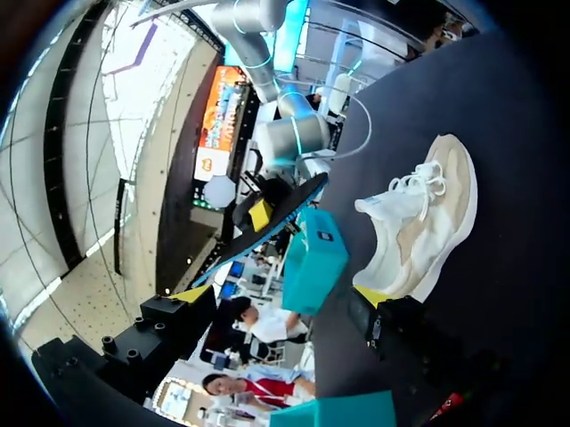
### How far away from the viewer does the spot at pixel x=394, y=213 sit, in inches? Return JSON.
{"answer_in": 7.2}

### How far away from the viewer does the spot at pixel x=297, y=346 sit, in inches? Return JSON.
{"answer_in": 116.0}

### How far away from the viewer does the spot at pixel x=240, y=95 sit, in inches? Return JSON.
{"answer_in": 216.9}

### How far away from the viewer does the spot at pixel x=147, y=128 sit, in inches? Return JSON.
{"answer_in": 152.2}

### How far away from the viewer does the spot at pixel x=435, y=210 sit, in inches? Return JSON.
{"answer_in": 7.1}

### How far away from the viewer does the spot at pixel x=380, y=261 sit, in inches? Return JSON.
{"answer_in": 10.6}

